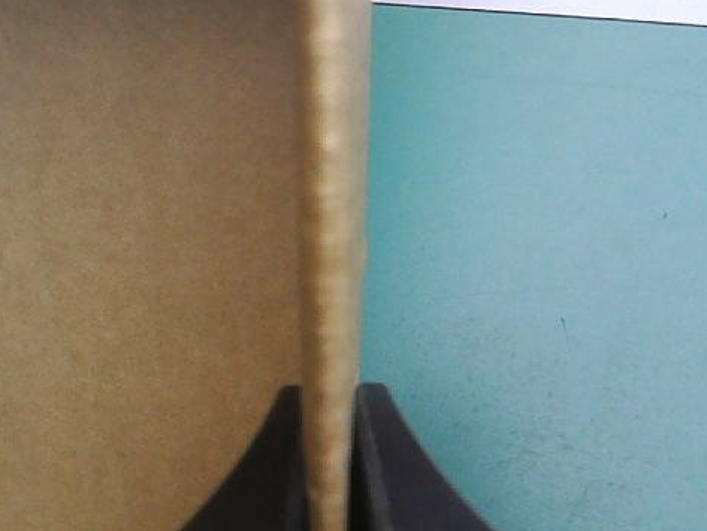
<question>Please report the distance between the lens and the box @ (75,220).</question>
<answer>0.167 m</answer>
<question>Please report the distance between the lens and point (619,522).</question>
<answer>0.386 m</answer>
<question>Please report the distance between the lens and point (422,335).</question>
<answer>0.441 m</answer>
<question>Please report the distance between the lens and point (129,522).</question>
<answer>0.182 m</answer>
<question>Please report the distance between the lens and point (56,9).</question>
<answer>0.159 m</answer>
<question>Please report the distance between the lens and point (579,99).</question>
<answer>0.484 m</answer>
